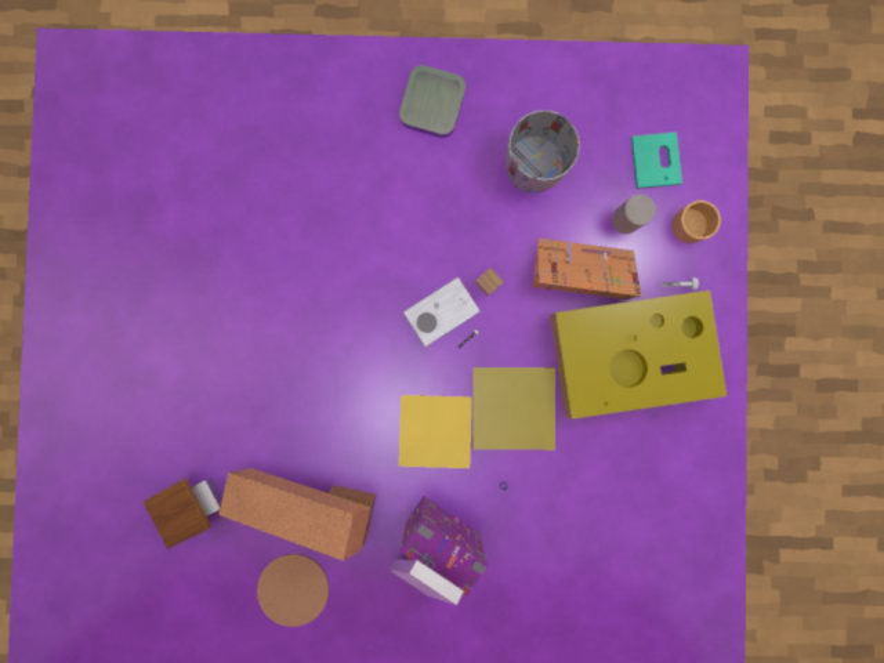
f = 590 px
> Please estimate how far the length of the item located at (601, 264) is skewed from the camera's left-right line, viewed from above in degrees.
~7 degrees
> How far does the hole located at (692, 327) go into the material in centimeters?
~2.1 cm
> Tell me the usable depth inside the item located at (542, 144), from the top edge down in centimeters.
~7.1 cm
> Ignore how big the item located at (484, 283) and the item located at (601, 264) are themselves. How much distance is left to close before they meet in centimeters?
~4.0 cm
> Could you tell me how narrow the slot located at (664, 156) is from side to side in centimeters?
~1.5 cm
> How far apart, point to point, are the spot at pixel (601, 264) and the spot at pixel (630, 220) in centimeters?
~6.6 cm
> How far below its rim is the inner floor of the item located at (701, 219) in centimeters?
~3.1 cm
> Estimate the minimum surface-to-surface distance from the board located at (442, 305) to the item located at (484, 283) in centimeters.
~1.6 cm
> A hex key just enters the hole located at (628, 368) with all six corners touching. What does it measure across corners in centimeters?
~4.7 cm
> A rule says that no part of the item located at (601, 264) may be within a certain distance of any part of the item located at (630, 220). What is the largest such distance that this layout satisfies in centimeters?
~1.9 cm
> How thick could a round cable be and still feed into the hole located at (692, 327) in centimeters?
~2.8 cm
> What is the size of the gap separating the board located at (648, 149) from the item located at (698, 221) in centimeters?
~3.1 cm
